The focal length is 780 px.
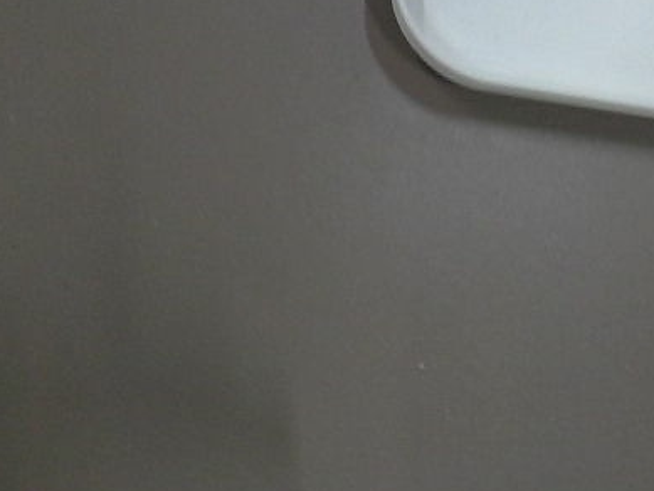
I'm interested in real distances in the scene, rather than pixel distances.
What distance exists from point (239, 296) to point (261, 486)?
0.186ft

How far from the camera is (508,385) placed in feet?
0.842

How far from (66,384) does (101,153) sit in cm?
7.0

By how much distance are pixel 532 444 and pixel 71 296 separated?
0.151m

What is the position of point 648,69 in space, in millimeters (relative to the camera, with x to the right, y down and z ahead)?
(129, -71, 306)

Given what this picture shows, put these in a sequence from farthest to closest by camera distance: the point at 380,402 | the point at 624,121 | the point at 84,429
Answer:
the point at 624,121 → the point at 380,402 → the point at 84,429

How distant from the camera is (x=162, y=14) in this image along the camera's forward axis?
263mm

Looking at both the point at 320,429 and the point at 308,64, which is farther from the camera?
the point at 308,64

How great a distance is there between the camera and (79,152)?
24.4 cm

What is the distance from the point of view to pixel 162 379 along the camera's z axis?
232mm

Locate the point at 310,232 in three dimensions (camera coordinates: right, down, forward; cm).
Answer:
(-0.5, -0.4, 25.4)

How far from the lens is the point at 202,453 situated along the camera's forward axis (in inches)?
8.99

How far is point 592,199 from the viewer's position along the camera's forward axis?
0.285 meters

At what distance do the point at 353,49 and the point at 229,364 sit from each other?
11.8cm

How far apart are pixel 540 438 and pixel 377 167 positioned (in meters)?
0.106

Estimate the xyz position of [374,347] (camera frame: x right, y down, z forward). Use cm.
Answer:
(1.5, 3.3, 24.9)

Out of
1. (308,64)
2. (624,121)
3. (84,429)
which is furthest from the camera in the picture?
(624,121)

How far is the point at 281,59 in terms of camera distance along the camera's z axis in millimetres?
269

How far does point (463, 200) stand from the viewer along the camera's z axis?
0.271 metres

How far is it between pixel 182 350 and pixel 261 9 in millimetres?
120

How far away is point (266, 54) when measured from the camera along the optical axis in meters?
0.268

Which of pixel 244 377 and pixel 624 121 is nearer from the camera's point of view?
pixel 244 377

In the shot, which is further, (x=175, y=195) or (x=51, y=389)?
(x=175, y=195)
